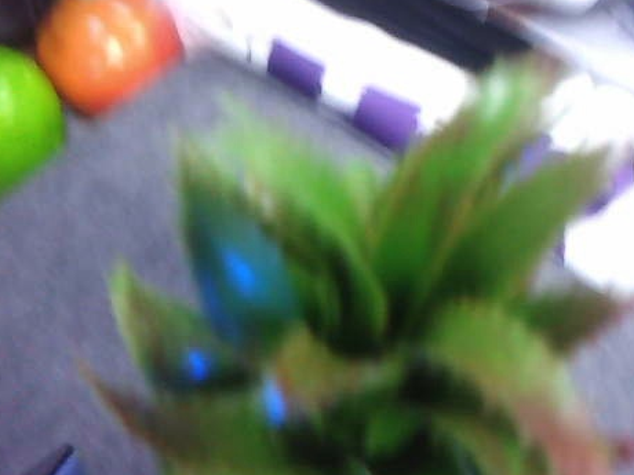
camera range to the point at column 68, row 243: 29.1 cm.
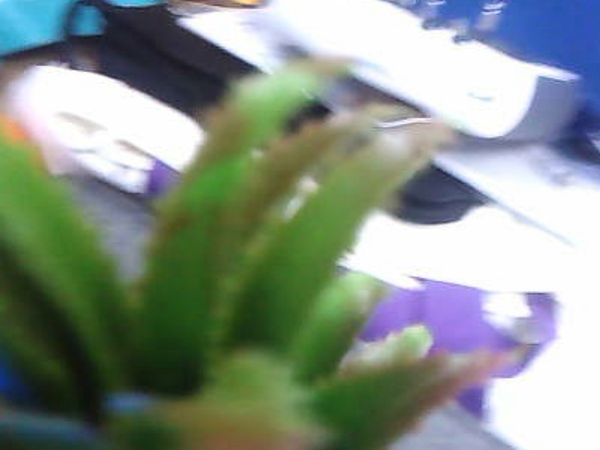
camera range to the point at column 75, row 172: 32.9 cm.
